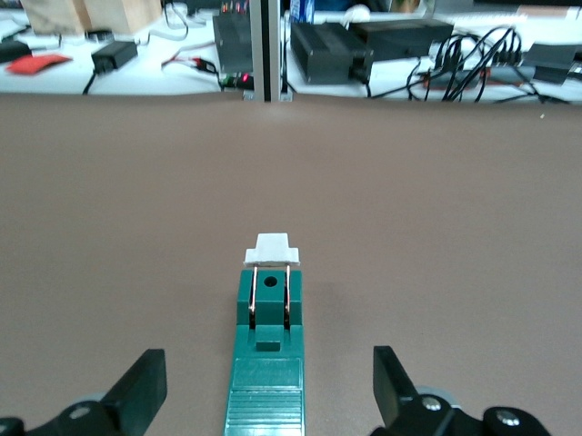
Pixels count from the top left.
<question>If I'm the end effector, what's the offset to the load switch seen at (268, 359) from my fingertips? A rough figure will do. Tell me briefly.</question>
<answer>4 millimeters left, 21 millimeters down and 38 millimeters forward, gripper frame.</answer>
